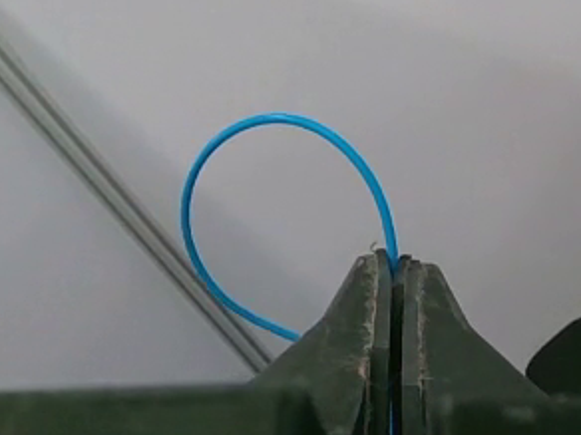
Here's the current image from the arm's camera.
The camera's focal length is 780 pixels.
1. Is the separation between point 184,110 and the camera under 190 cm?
yep
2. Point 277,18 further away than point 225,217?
nope
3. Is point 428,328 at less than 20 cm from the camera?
yep
